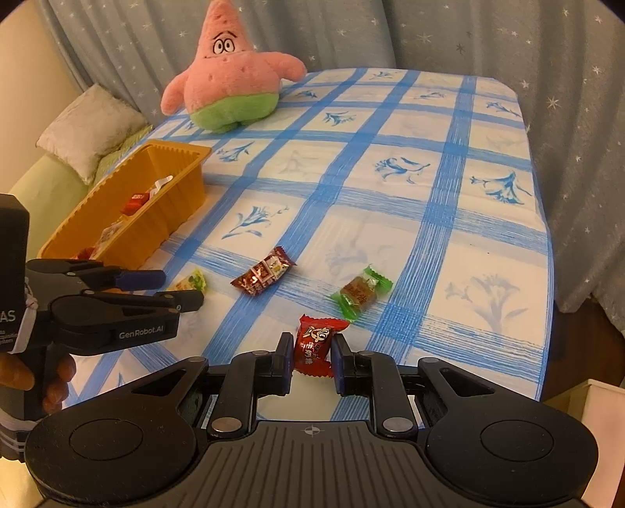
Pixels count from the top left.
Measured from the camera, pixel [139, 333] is 14.6 centimetres away.
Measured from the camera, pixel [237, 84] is 36.6 centimetres away.
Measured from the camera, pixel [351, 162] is 31.1 centimetres away.
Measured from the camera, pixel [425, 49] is 48.2 centimetres away.
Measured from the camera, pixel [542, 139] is 48.9 centimetres away.
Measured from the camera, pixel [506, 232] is 20.8 centimetres away.
